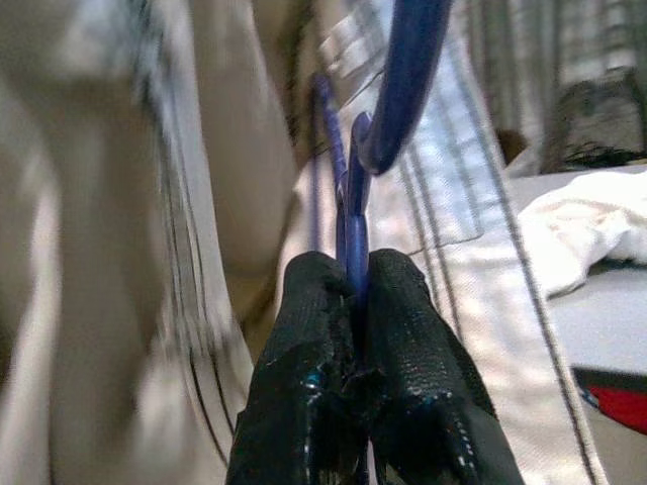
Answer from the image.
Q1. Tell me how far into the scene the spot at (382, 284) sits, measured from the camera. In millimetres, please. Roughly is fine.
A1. 79

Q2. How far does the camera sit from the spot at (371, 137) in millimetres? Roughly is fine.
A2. 63

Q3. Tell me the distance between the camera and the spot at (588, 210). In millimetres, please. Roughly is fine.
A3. 365

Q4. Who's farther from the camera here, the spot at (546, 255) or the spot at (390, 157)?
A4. spot at (546, 255)

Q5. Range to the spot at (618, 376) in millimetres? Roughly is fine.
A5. 248

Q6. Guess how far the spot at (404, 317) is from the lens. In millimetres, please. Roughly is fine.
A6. 69

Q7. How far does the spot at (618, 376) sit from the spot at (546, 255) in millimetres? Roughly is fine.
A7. 131

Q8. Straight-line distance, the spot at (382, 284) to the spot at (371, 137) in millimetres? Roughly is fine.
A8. 29

